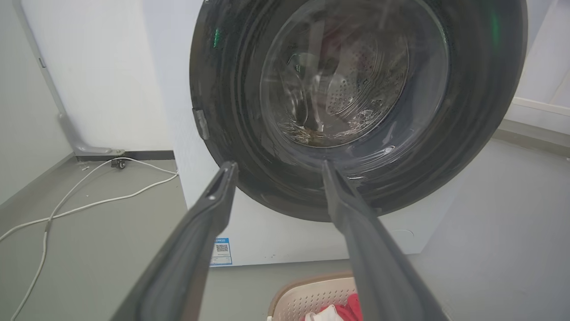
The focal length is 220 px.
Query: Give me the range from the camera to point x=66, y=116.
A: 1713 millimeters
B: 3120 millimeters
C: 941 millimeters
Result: C
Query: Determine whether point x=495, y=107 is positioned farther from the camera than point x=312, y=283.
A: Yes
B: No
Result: B
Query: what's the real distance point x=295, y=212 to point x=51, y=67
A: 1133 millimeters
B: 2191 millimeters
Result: A
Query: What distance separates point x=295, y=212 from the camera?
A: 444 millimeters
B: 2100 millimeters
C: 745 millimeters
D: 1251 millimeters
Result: A
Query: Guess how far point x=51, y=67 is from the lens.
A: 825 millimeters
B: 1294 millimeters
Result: A
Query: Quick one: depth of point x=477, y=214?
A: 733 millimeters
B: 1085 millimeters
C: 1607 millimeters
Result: A
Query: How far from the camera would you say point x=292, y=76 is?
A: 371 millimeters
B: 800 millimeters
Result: A
